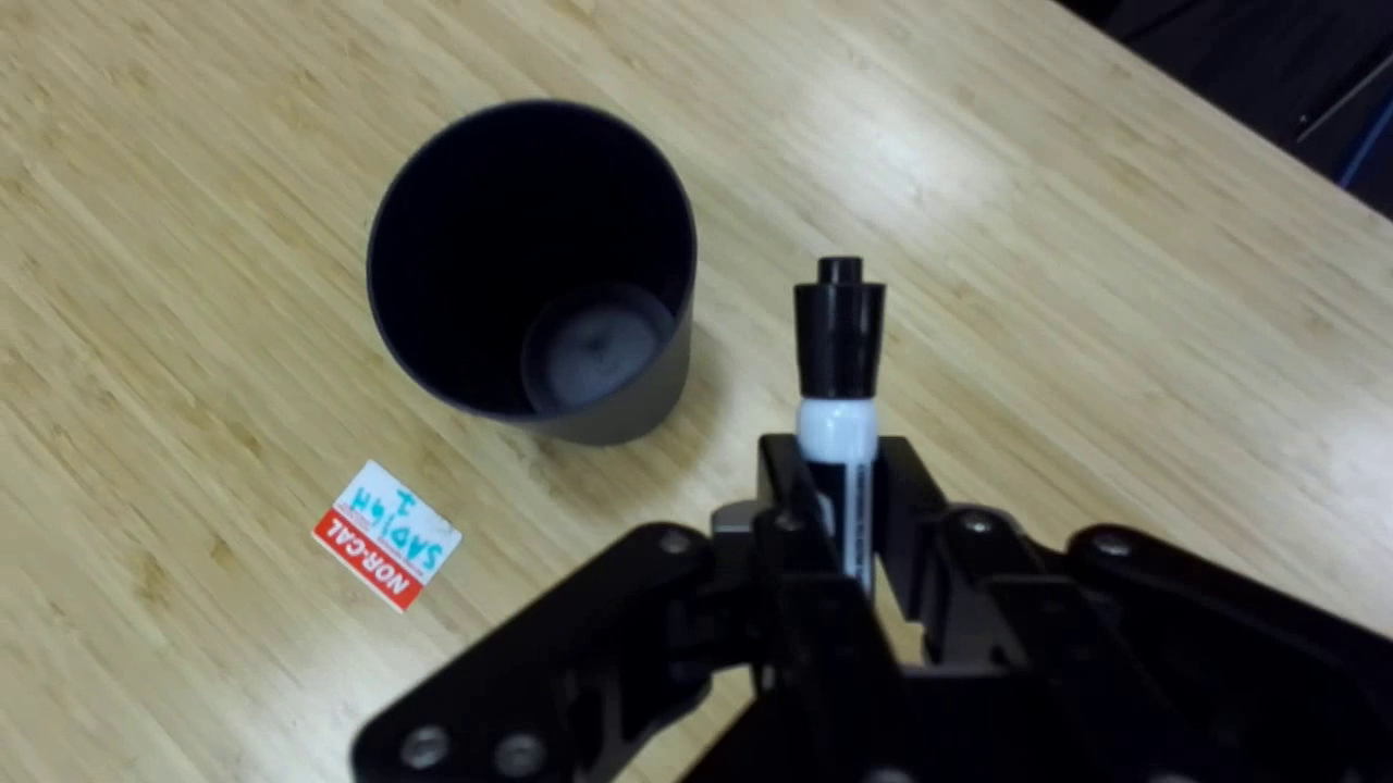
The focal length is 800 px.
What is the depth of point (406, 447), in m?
0.324
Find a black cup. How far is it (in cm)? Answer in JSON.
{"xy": [534, 232], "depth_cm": 27.1}
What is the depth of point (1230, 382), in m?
0.301
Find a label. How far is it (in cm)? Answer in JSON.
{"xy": [384, 531], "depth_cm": 31.8}
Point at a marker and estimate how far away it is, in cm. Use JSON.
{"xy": [839, 302], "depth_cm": 15.2}
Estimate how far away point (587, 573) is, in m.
0.113
